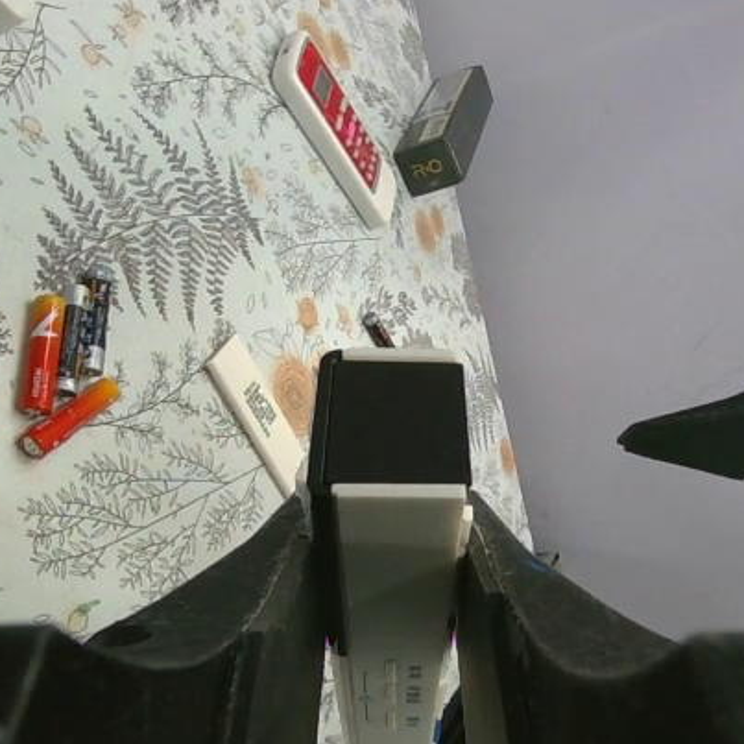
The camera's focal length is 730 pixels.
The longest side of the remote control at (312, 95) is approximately 132 mm.
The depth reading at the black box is 578 mm.
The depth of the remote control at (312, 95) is 445 mm.
